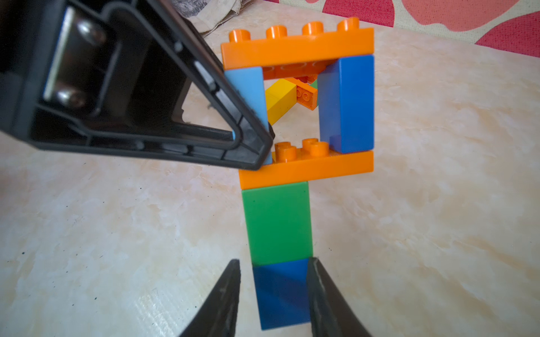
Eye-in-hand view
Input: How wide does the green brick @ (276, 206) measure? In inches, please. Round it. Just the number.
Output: 1
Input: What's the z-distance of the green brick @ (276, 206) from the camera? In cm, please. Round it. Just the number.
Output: 8
